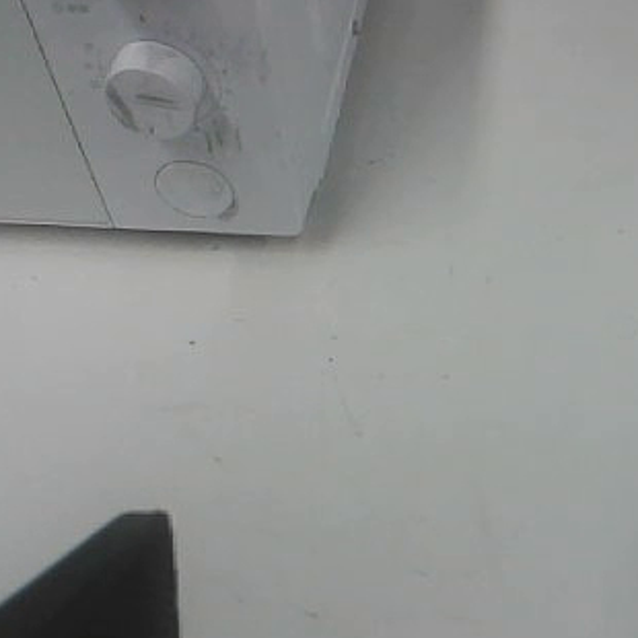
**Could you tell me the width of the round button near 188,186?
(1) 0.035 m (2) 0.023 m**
1

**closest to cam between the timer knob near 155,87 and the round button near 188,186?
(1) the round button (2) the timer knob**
2

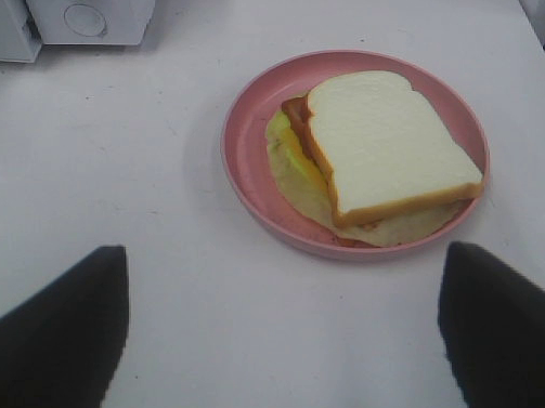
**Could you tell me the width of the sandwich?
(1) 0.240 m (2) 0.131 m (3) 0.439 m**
2

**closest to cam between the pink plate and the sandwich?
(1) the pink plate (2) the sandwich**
2

